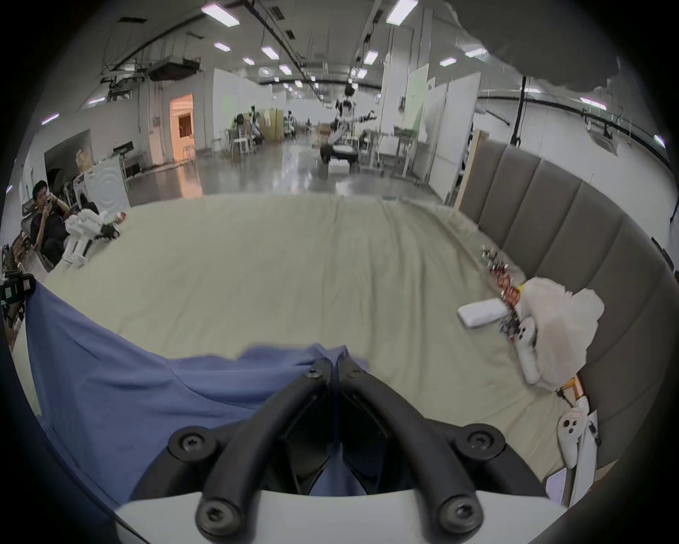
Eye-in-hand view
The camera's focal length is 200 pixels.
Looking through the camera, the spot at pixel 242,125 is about four thousand one hundred seven millimetres away.
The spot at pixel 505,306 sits three hundred forty-five millimetres from the camera.
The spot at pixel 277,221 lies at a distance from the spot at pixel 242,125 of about five thousand eight hundred thirty-eight millimetres.
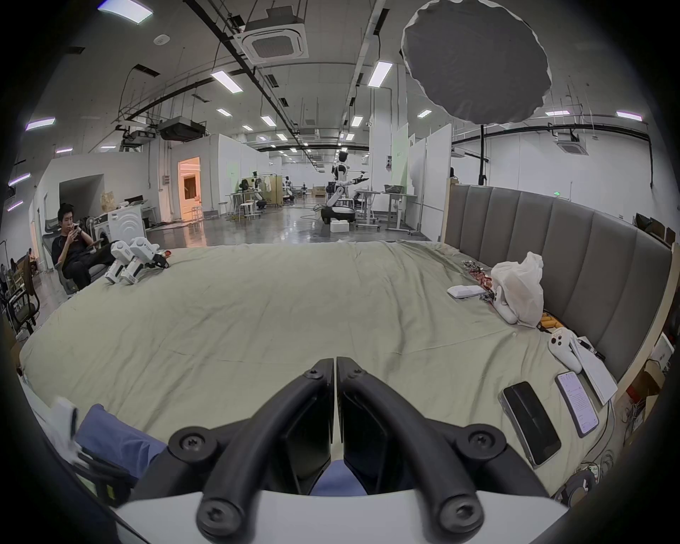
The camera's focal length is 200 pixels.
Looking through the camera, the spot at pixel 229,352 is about three hundred eighteen millimetres away.
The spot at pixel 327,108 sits five thousand seven hundred thirty-seven millimetres from the camera.
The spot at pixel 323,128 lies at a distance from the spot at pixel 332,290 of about seven thousand six hundred eighty-four millimetres.
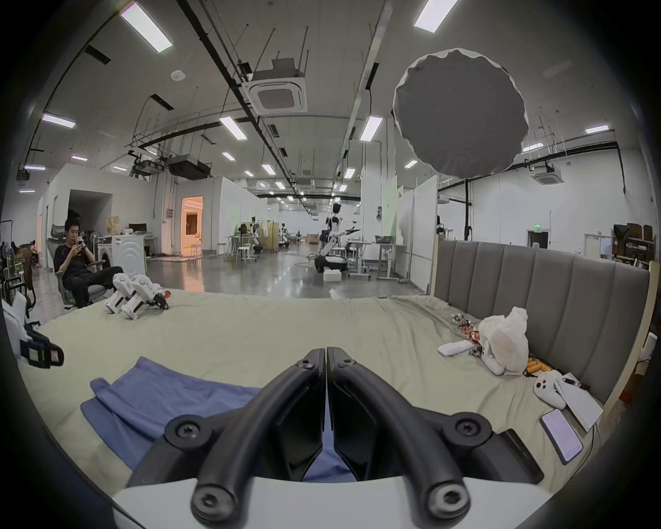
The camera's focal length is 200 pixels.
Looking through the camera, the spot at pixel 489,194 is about five thousand five hundred forty-eight millimetres away.
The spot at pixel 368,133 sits three thousand eight hundred fifty-three millimetres from the camera.
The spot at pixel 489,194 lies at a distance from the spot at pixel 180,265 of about ten thousand five hundred sixty-five millimetres.
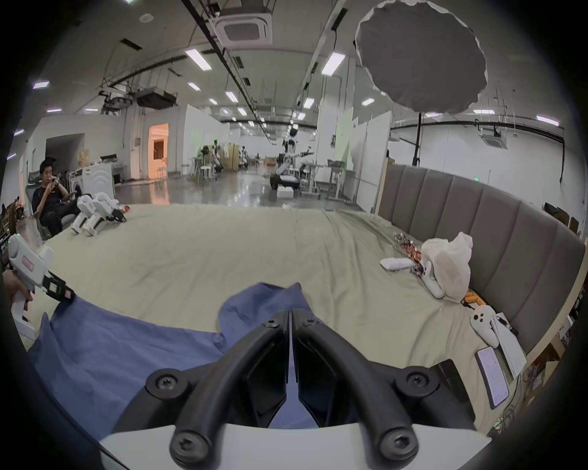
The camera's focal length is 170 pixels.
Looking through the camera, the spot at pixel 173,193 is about three thousand three hundred fifteen millimetres away.
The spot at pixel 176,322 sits two hundred thirty-eight millimetres from the camera.
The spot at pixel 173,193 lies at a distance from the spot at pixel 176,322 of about four thousand one hundred seventy-four millimetres.
